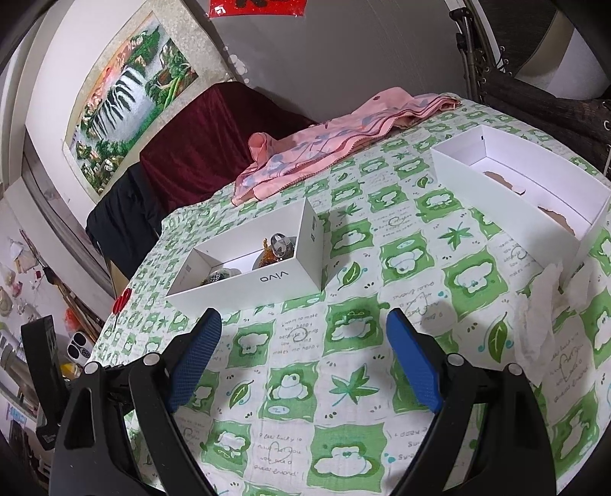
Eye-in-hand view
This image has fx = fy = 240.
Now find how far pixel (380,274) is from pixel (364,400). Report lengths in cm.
About 9.9 centimeters.
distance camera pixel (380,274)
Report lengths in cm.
That's 18.1 centimeters.
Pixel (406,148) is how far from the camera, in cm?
About 31.5 centimeters.
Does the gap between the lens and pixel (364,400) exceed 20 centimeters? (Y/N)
N
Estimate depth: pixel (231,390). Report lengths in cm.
It's 16.2 centimeters away.
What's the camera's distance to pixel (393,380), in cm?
About 11.7 centimeters from the camera.
